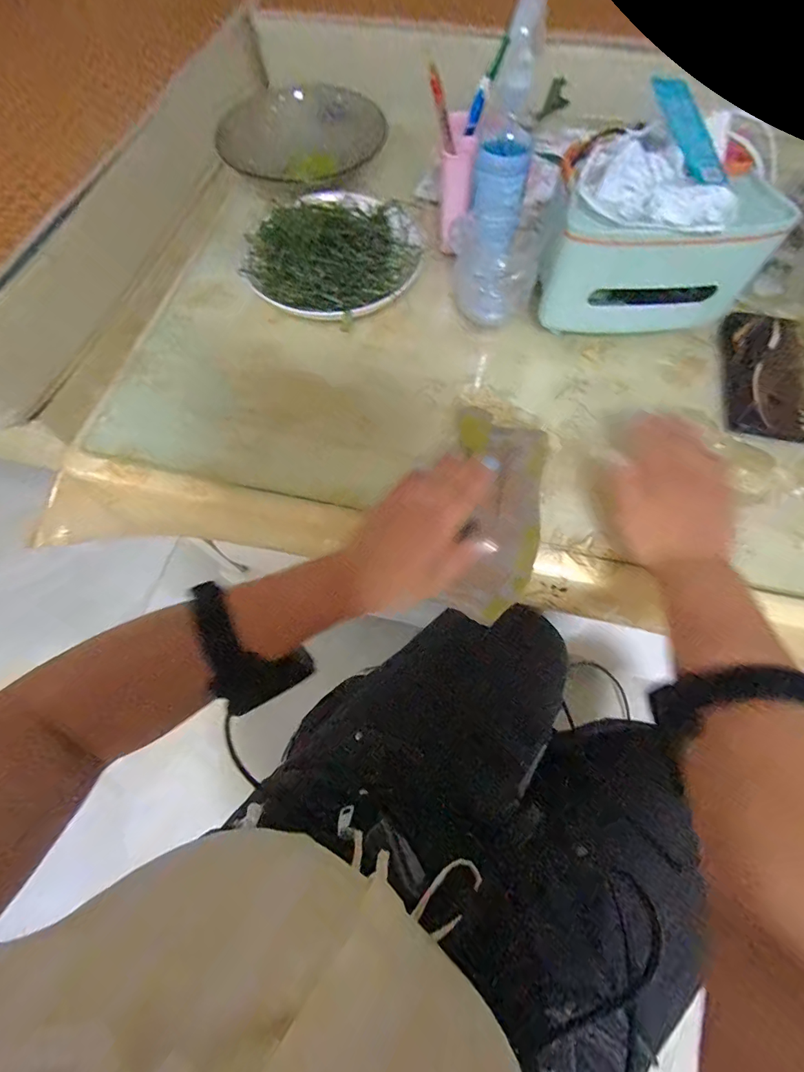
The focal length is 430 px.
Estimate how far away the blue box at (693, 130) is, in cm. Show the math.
Endpoints: (663, 76), (712, 185)
Actual size ≈ 10.2 cm
Size in the image = √((712 - 663)² + (185 - 76)²) = 120 px
Distance from the camera = focal length × actual size / size in the image = 430 × 10.2 / 120 = 36.5 cm
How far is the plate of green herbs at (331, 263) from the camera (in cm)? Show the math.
Endpoints: (244, 257), (423, 255)
Actual size ≈ 20.3 cm
Size in the image = √((423 - 244)² + (257 - 255)²) = 179 px
Distance from the camera = focal length × actual size / size in the image = 430 × 20.3 / 179 = 48.8 cm
